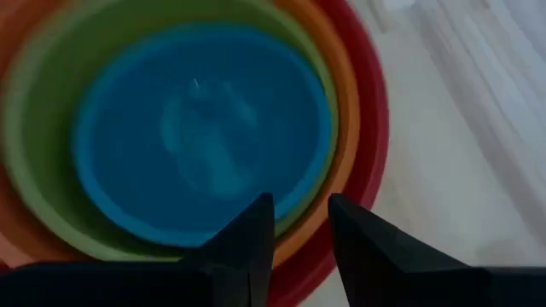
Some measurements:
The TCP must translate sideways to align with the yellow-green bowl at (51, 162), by fourteen centimetres left.
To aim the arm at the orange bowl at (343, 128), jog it three centimetres right and one centimetre up.
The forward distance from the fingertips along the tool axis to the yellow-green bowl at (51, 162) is five centimetres.
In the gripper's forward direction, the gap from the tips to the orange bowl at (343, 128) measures seven centimetres.
